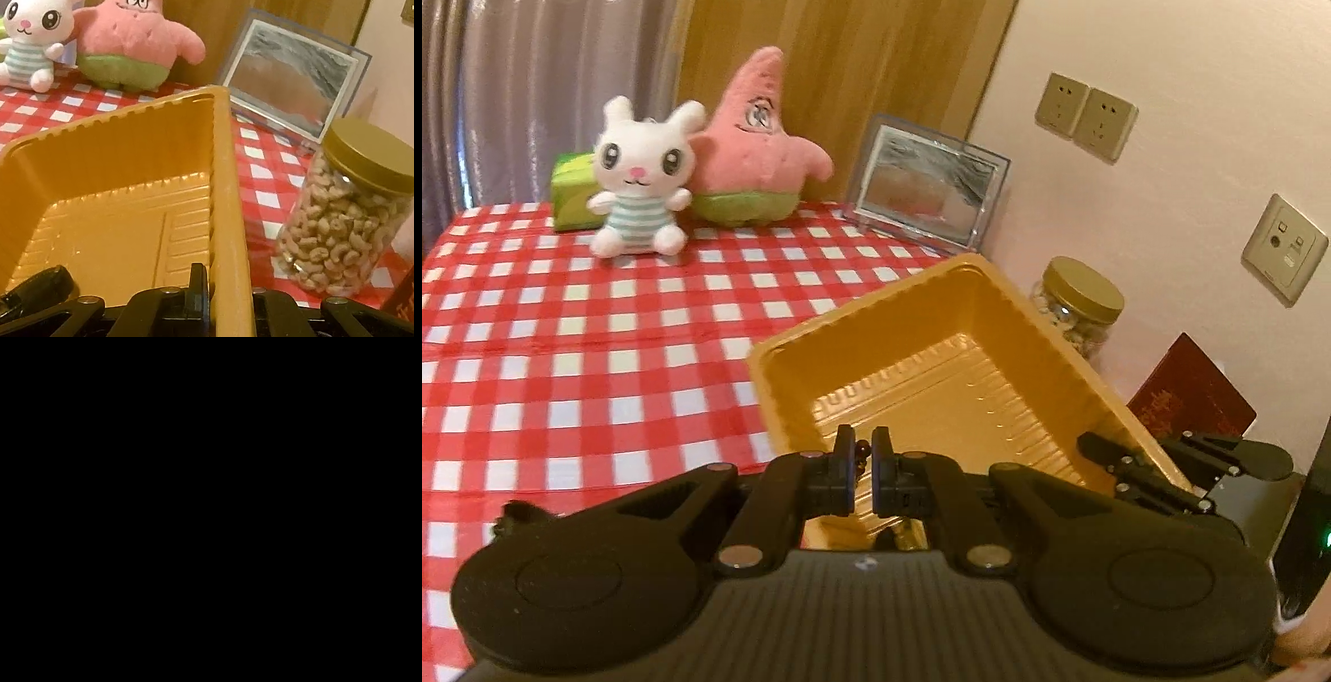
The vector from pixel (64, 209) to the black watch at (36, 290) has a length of 11.0 cm.
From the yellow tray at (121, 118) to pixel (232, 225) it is 17.0 cm.
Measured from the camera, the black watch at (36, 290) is 17.3 cm away.
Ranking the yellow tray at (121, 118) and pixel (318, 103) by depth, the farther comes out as pixel (318, 103).
